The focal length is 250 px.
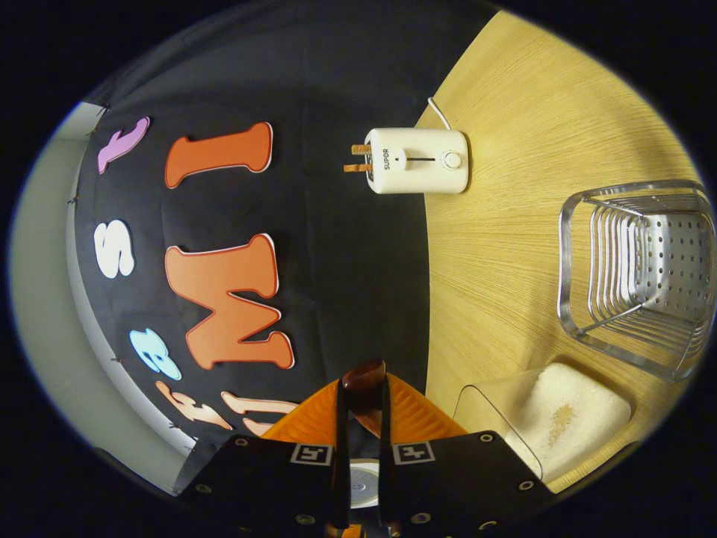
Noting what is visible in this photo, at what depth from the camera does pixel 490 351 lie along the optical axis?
33.6 centimetres

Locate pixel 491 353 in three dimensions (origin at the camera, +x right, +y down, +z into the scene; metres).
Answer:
(0.222, 0.158, 0.332)

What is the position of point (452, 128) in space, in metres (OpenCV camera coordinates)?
(0.173, -0.297, 0.344)

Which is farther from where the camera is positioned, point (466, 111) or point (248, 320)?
point (248, 320)

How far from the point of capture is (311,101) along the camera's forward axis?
17.78 inches

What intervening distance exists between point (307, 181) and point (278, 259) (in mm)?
207

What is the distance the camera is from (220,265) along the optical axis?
48.2 centimetres

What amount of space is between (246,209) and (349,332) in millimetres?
408

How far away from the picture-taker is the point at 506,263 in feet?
0.951

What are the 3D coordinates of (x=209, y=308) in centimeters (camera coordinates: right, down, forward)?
(-36.2, 10.5, 49.1)

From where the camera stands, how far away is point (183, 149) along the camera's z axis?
422 mm

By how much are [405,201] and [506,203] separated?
0.992 feet

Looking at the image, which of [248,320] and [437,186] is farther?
[248,320]

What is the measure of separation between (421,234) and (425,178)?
242 mm

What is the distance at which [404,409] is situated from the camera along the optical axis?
0.095 meters

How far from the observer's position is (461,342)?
439 mm

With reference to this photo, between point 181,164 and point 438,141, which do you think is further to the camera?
point 181,164

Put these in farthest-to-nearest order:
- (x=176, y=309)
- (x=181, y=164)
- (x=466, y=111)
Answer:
(x=176, y=309) → (x=181, y=164) → (x=466, y=111)

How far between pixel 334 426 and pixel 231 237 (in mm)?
512

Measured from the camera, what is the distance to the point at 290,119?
0.456 m

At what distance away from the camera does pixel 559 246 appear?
18.7 cm

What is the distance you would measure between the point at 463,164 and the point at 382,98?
0.358 m

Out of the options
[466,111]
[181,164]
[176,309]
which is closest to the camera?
[466,111]
